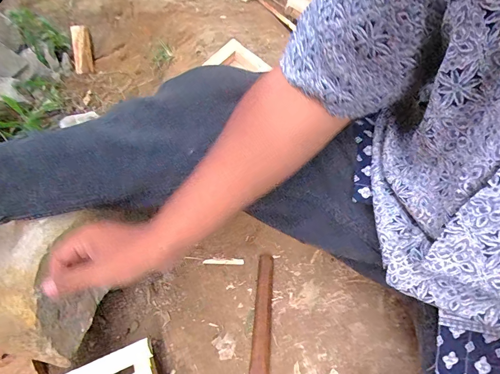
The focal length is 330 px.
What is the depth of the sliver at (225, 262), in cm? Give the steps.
Opposite edges: (202, 261), (244, 262)
Real span ≈ 7.7 cm
Apparent span = sqrt((244 - 202)^2 + (262 - 261)^2) = 42 px
Distance from the camera = focal length * real span / apparent span = 330 * 7.7 / 42 = 60.5 cm
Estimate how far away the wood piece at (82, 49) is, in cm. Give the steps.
Opposite edges: (79, 25), (85, 73)
Real span ≈ 14.1 cm
Apparent span = sqrt((85 - 79)^2 + (73 - 25)^2) = 48 px
Distance from the camera = focal length * real span / apparent span = 330 * 14.1 / 48 = 96.9 cm
